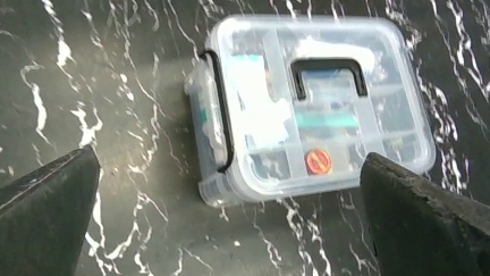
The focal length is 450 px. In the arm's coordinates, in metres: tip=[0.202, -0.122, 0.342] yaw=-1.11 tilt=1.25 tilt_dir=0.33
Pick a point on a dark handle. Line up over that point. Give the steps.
Dark handle: pixel (304, 65)
Where the gripper would land: (109, 231)
Error right in the picture ≈ 0.148 m
Error up in the picture ≈ 0.145 m
Picture right, in the arm's axes = (cos(yaw), sin(yaw)) = (cos(-1.11), sin(-1.11)) = (0.445, -0.896)
Picture up, in the arm's axes = (-sin(yaw), cos(yaw)) = (0.896, 0.445)
Move = error right × picture right + error up × picture up = 0.148 × (0.445, -0.896) + 0.145 × (0.896, 0.445) = (0.196, -0.068) m
Target = tip + move = (0.202, -0.122) + (0.196, -0.068) = (0.398, -0.190) m
Distance to move = √(0.196² + (-0.068)²) = 0.207 m
Lined up already (within 0.02 m)? 0.207 ≥ 0.02, so no
